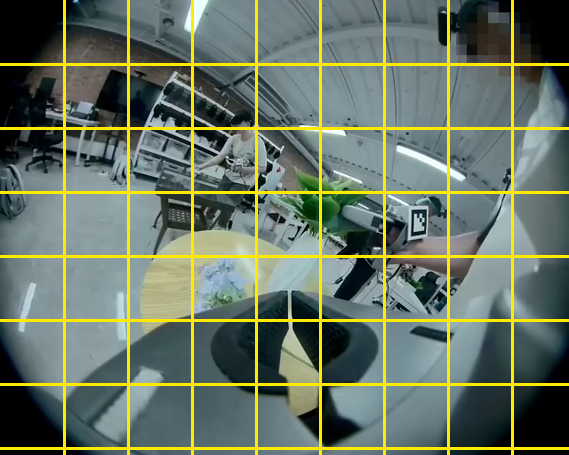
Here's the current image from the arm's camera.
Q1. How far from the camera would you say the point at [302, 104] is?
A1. 2.44 m.

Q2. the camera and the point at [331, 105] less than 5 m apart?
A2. Yes.

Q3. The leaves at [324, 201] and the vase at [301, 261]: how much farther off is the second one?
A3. 0.04 m.

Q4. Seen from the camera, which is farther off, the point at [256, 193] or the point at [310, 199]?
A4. The point at [256, 193].

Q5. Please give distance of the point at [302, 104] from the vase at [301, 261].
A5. 3.60 m.

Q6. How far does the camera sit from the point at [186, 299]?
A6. 0.21 m.

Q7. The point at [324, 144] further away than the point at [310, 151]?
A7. No.

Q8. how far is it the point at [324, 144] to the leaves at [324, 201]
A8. 4.70 m.

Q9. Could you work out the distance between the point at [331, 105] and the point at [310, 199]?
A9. 3.08 m.

